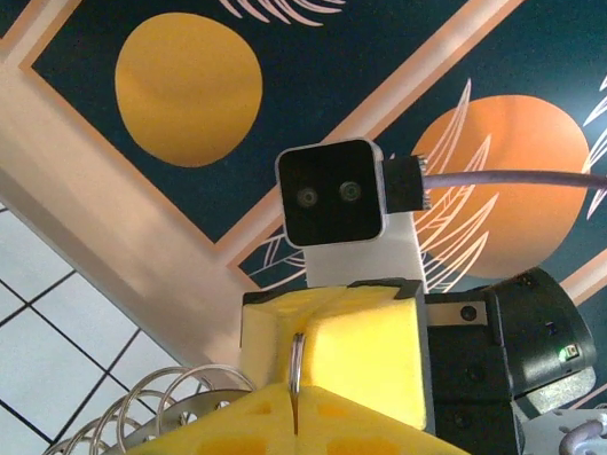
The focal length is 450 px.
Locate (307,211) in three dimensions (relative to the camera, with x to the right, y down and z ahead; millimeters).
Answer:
(2, -7, 194)

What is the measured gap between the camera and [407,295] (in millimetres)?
124

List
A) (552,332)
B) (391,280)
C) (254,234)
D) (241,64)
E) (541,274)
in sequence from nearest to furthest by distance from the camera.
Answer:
(391,280)
(552,332)
(541,274)
(241,64)
(254,234)

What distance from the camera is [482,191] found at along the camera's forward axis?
1.882ft

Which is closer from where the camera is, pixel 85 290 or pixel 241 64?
pixel 85 290

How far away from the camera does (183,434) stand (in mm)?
69

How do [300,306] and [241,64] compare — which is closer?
[300,306]

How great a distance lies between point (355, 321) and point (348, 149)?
0.099 meters

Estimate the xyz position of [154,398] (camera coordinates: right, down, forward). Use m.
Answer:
(-0.157, 0.179, 0.463)

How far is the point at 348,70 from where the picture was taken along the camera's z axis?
0.536 meters

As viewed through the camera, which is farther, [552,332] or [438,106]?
[438,106]

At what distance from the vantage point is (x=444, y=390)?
0.164 m

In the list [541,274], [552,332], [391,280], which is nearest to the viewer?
[391,280]

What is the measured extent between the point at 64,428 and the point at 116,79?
15.36 inches

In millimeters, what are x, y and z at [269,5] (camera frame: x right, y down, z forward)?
(-38, -251, 518)

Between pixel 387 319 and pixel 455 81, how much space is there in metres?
0.494

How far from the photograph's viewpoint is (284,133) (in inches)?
21.92

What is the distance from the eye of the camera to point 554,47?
0.526 meters

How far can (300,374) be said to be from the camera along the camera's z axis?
0.094m

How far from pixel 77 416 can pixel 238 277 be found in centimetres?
27.3

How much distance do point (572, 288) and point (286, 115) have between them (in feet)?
1.434

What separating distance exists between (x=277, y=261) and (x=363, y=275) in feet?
1.361

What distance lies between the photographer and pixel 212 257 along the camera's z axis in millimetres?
599
